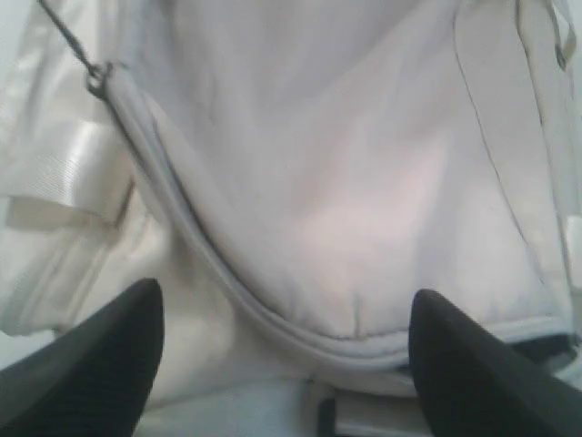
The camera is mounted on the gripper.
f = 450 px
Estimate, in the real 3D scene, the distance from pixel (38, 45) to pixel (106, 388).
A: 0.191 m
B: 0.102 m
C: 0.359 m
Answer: C
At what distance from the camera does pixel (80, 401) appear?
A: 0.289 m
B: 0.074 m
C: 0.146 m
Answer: B
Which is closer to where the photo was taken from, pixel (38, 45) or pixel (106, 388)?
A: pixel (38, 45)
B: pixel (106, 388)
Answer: B
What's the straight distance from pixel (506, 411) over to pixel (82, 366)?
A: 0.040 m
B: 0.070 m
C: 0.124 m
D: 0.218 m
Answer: B
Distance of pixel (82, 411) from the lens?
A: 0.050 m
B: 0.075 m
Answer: B
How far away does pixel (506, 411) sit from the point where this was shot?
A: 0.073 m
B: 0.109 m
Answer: A
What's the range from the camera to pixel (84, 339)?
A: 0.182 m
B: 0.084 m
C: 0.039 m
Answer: B
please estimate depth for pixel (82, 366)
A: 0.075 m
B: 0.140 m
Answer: A
